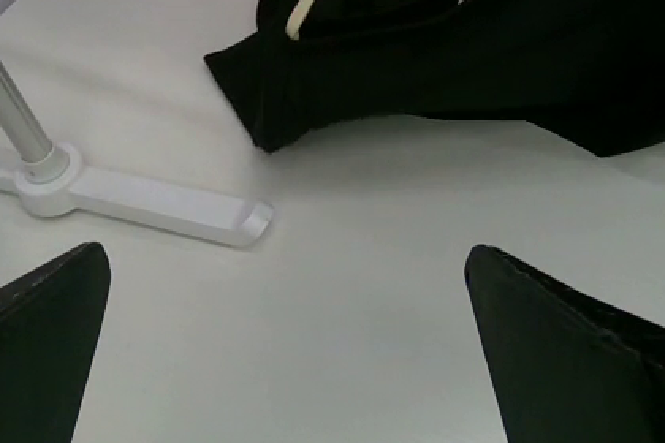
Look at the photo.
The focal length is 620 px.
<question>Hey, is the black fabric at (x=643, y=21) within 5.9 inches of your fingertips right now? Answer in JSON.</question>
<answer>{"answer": false}</answer>
